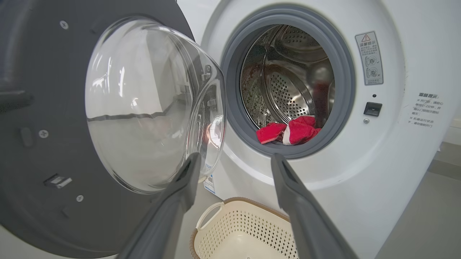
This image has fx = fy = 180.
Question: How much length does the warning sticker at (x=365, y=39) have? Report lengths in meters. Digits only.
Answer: 0.080

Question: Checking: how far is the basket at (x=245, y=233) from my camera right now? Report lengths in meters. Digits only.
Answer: 0.597

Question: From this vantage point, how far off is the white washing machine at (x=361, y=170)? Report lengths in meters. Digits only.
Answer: 0.320

